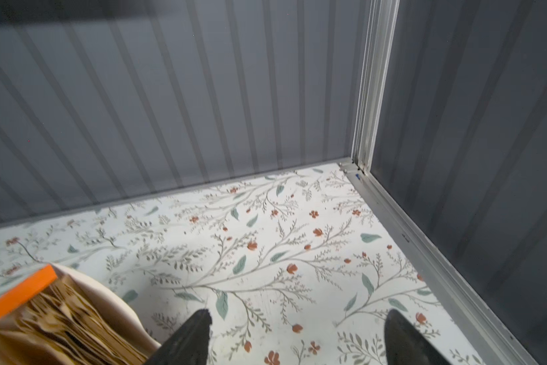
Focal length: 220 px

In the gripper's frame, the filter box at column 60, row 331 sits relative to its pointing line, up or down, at 0.08 m down.
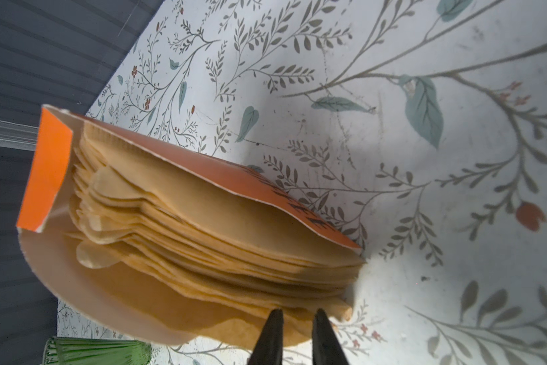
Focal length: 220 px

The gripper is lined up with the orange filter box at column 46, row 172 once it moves 0.11 m to the left and 0.05 m up.
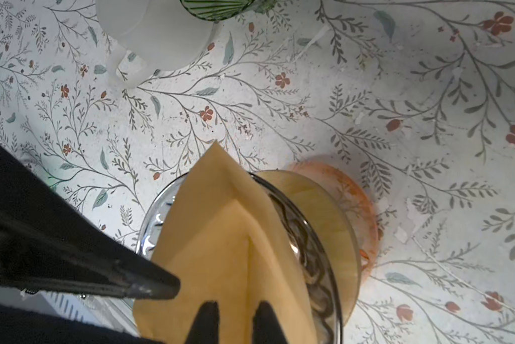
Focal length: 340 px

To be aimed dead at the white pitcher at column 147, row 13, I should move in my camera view up.
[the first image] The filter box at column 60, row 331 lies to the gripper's left.
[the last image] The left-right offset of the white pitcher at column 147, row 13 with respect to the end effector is 0.07 m to the left.
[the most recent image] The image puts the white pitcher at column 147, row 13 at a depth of 0.29 m.
